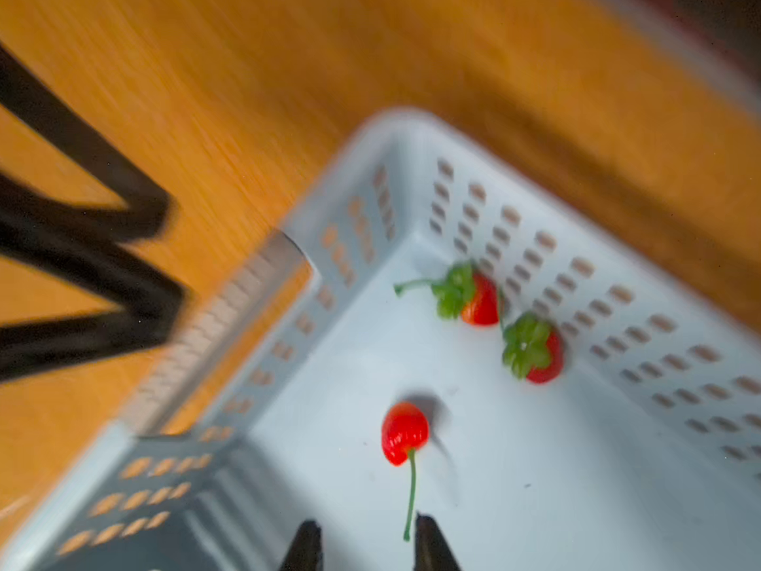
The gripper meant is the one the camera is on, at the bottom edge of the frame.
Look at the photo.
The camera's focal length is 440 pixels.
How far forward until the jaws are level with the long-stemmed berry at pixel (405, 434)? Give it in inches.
Something like 3.6 inches.
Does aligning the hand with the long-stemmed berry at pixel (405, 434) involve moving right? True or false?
true
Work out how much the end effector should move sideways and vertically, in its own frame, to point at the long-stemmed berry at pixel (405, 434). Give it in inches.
Move the gripper 1.0 inches to the right and 2.2 inches down.
